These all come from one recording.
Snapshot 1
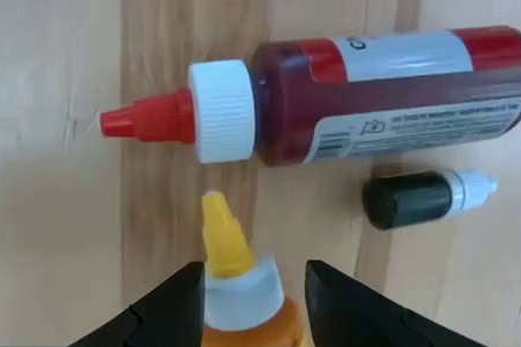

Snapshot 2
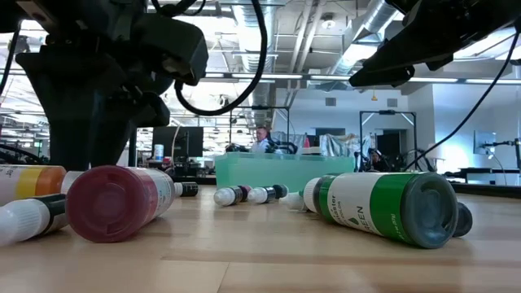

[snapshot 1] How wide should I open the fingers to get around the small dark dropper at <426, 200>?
approx. 1.7 cm
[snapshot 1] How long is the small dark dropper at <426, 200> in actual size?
approx. 5.0 cm
